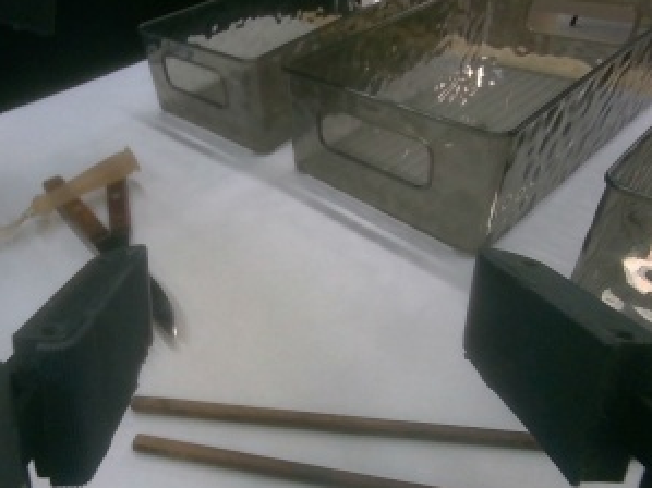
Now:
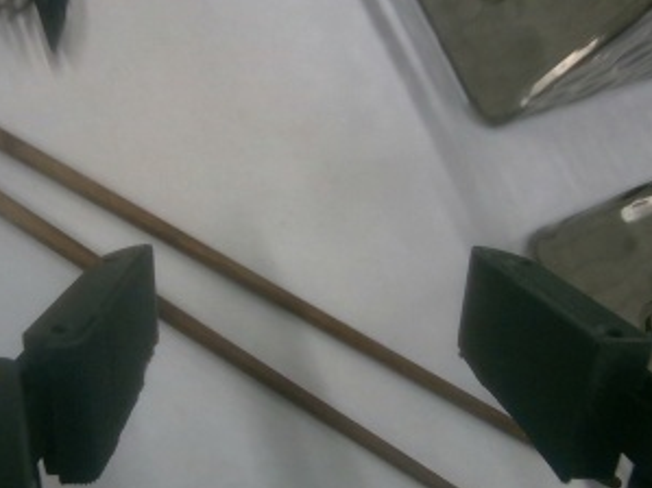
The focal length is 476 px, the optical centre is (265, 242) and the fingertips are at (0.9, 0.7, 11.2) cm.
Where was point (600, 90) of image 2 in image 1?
[533, 203]
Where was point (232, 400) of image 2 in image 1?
out of view
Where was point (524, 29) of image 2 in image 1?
[456, 192]
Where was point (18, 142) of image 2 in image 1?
[170, 400]
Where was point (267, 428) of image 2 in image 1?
out of view
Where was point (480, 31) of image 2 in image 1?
[434, 207]
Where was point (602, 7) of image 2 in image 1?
[485, 157]
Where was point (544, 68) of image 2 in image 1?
[485, 209]
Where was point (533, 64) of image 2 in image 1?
[477, 209]
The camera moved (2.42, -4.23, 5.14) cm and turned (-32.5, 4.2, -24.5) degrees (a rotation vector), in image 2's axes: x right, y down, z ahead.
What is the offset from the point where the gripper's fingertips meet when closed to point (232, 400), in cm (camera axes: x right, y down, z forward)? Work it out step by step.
Same point in image 1: out of view, so can't triangulate
Estimated depth: about 15.1 cm
Right of the camera = (x - centre x) * depth / focal length = (232 - 265) * 15.1 / 476 = -1.0 cm
Down from the camera = (y - centre y) * depth / focal length = (400 - 242) * 15.1 / 476 = 5.0 cm
Offset = (right, down, depth) - fingertips = (-1.0, 5.0, 15.1) - (0.9, 0.7, 11.2) = (-1.9, 4.3, 3.9) cm
If I closed now, would that point be between the fingertips? no
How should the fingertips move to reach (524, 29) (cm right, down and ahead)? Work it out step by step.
Same point in image 1: (456, 192)
Lens distortion: small
With the camera's turn undone = (456, 192) rotated by (32.5, -4.2, 24.5) degrees = (517, -15)
Disparity in y = -15 - 29 = -44 px
Pixels from centre = -15 - 242 = -257 px
Depth = (focal length * move down - pixels from centre * move ahead) / disparity = (476 * (-4.23) - (-257) * 5.14) / (-44) = (-2013.48 - (-1320.98)) / (-44) = -692.5 / (-44) = 15.7 cm
Right of the camera = (x - centre x) * depth / focal length = (524 - 265) * 15.7 / 476 = 8.5 cm
Down from the camera = (y - centre y) * depth / focal length = (29 - 242) * 15.7 / 476 = -7.0 cm
Offset = (right, down, depth) - fingertips = (8.5, -7.0, 15.7) - (0.9, 0.7, 11.2) = (7.6, -7.7, 4.5) cm
If I closed now, would that point be between the fingertips? no
